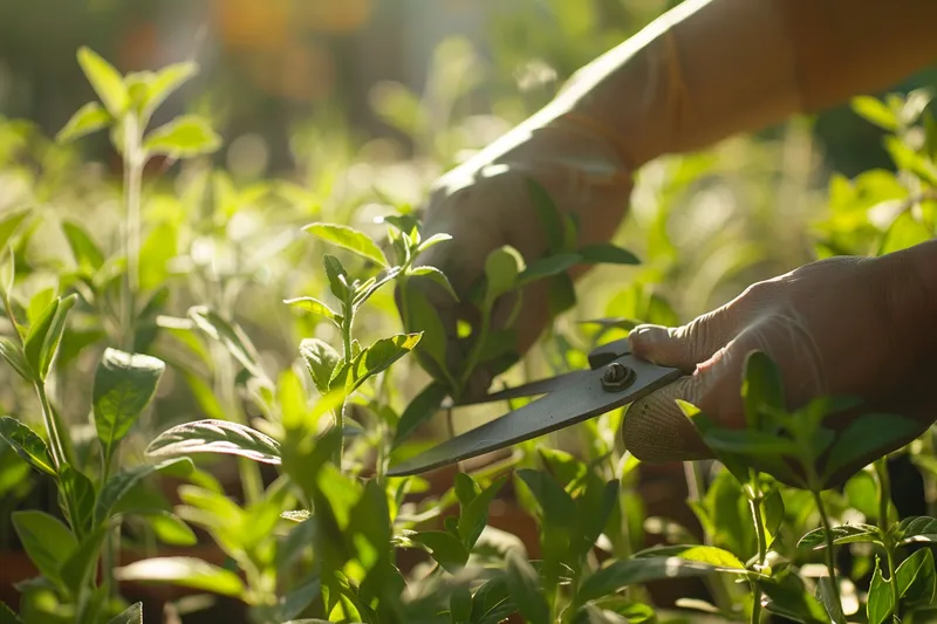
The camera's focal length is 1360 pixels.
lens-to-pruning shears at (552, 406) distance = 23.9 inches.
